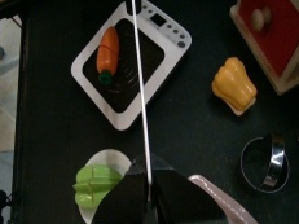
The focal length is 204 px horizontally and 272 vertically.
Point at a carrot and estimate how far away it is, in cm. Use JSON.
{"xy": [110, 51], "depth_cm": 40.3}
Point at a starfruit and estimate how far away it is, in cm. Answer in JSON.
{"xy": [101, 187], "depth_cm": 31.4}
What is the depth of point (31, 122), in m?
0.43
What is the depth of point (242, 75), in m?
0.33
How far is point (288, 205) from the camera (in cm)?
29.3
